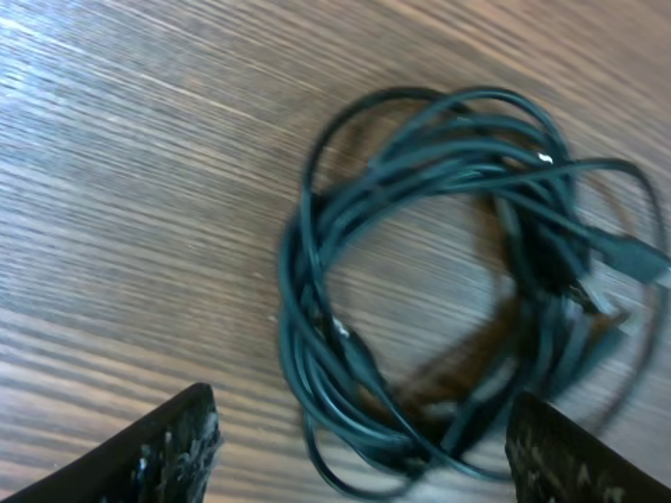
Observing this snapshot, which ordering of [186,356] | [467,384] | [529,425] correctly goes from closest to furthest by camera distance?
[529,425] < [186,356] < [467,384]

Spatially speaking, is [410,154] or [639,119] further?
[639,119]

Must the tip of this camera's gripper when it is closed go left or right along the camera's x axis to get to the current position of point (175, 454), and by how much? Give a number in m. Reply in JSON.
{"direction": "left", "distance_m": 0.033}

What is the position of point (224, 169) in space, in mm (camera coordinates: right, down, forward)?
(-32, -24, 134)

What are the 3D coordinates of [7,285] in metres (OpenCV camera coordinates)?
(-0.090, 0.009, 0.130)

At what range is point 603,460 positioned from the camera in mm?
62

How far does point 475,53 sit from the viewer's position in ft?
0.462

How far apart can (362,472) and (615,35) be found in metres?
0.178

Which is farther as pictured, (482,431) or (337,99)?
(482,431)

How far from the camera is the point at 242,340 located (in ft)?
0.476

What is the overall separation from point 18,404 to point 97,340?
29 millimetres

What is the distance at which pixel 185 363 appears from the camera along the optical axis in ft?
0.470

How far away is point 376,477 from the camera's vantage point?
164mm

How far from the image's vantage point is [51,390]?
138 millimetres

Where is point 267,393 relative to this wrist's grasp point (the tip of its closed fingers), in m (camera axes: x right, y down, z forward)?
(-0.028, 0.012, 0.055)

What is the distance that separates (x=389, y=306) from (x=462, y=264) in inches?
1.15

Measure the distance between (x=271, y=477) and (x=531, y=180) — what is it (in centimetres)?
13.1

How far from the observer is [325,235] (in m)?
0.136

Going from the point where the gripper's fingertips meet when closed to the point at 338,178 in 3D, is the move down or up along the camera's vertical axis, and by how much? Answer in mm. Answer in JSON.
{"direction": "up", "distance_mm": 57}

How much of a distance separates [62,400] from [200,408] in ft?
0.247

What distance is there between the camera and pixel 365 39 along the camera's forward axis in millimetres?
134

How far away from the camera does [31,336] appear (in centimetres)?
13.4

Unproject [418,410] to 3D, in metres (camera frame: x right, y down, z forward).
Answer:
(0.030, 0.057, 0.162)

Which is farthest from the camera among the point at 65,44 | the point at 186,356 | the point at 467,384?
the point at 467,384

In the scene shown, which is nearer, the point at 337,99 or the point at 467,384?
the point at 337,99

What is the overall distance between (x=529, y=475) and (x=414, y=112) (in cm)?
10.4

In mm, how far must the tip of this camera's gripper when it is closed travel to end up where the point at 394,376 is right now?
65
